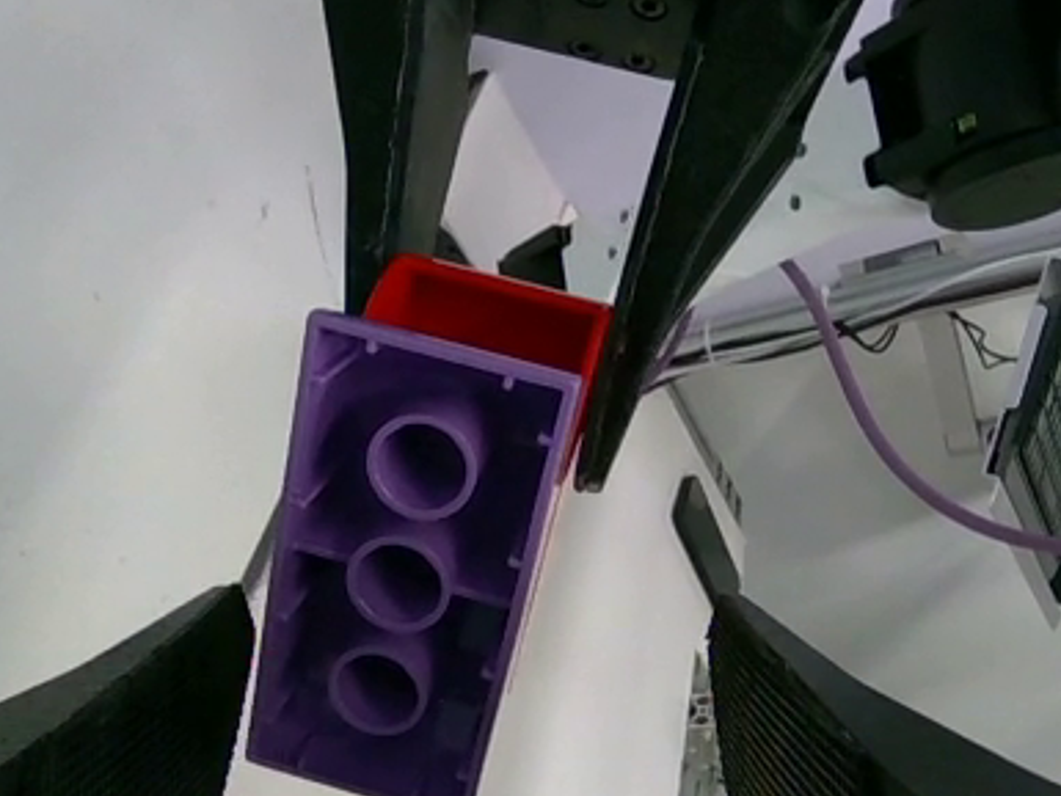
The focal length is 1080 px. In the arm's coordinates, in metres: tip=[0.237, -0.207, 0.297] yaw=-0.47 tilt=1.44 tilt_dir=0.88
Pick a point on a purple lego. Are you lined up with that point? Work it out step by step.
Purple lego: at (425, 444)
Where the gripper would land, going straight down: left of the picture
Offset right in the picture ≈ -0.025 m, after correcting for the viewing angle (in raw pixels, the point is right of the landing spot)
Offset up in the picture ≈ 0.012 m
Picture right, in the arm's axes = (cos(yaw), sin(yaw)) = (cos(-0.47), sin(-0.47)) = (0.892, -0.453)
Picture up, in the arm's axes = (-sin(yaw), cos(yaw)) = (0.453, 0.892)
Move = offset right × picture right + offset up × picture up = -0.025 × (0.892, -0.453) + 0.012 × (0.453, 0.892) = (-0.017, 0.022) m
New position = tip + move = (0.237, -0.207) + (-0.017, 0.022) = (0.220, -0.185) m
Distance to move = √((-0.017)² + 0.022²) = 0.028 m
Lined up (within 0.02 m)? 0.028 ≥ 0.02, so no
